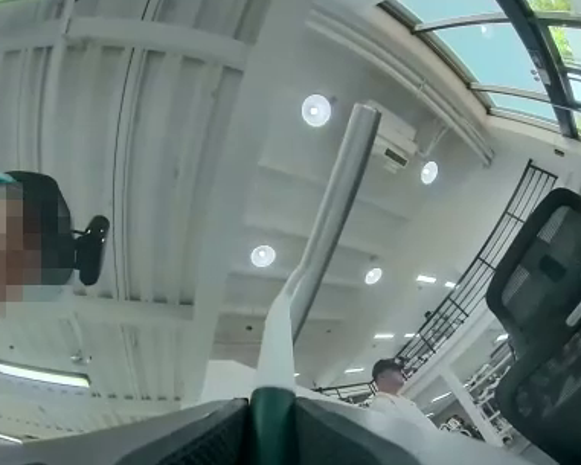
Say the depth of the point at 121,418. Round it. About 2.3 m from the camera.
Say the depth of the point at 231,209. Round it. About 1.4 m from the camera.
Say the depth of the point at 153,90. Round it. About 1.2 m from the camera.
